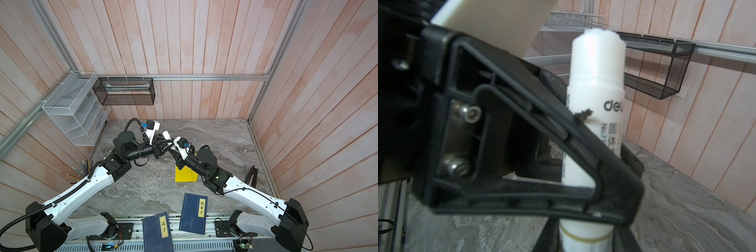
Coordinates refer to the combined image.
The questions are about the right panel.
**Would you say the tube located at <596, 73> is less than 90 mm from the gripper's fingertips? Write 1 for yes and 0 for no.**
1

